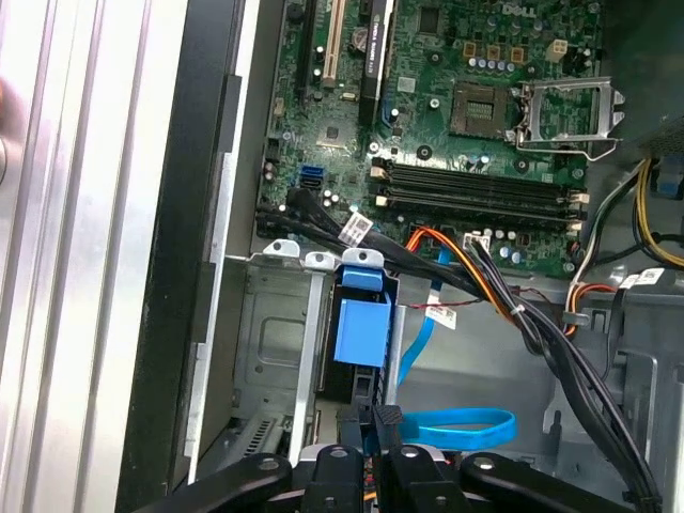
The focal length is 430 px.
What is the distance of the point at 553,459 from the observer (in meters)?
0.33

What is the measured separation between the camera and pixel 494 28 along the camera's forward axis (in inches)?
12.72

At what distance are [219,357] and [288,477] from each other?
0.586 ft

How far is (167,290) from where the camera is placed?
0.527 ft

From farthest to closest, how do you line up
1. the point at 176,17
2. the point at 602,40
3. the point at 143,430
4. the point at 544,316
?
the point at 176,17, the point at 602,40, the point at 544,316, the point at 143,430

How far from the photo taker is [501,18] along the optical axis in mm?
327

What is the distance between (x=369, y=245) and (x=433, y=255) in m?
0.06

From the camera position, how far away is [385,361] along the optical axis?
0.18m

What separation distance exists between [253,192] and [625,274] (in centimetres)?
28.9

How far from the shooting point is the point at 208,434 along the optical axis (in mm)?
253

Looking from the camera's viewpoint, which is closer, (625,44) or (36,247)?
(625,44)

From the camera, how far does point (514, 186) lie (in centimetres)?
31.5

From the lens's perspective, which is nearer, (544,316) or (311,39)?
(544,316)

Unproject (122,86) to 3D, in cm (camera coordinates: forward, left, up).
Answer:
(34.6, 17.9, 14.4)

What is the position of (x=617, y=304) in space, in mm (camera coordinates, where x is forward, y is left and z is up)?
(254, -168, -26)

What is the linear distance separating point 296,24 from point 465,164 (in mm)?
169

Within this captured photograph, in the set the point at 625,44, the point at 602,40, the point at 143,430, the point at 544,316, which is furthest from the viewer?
the point at 602,40

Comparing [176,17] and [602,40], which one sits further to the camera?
[176,17]

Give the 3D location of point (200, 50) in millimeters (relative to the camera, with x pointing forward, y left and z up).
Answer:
(164, 54, 82)

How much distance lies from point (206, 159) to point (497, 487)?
0.14 metres

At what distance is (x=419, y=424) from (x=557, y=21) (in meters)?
0.33

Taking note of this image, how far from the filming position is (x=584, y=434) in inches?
10.55

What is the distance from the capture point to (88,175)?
0.34m
